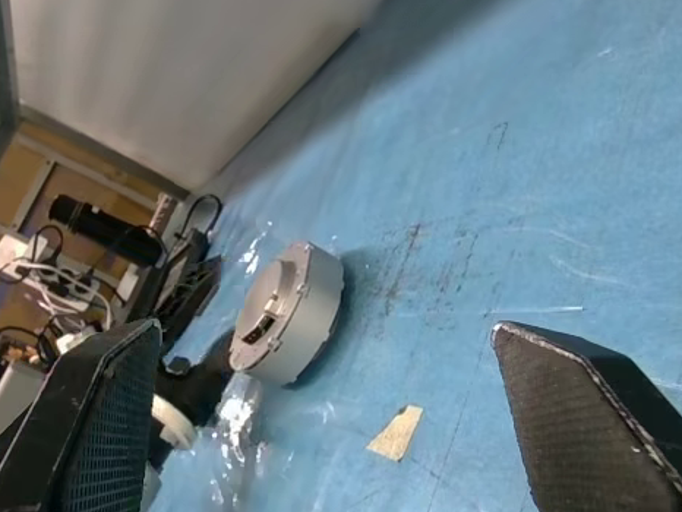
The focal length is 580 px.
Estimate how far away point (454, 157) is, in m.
0.295
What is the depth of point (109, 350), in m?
0.086
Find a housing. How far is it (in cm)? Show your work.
Location: (290, 312)
Endpoints: (266, 382), (312, 245)
Size in pixels = √((312 − 266)² + (382 − 245)²) = 145 px
Real size ≈ 8.6 cm
Depth = focal length × real size ÷ size in pixels = 580 × 8.6 ÷ 145 = 34.4 cm
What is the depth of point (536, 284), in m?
0.209
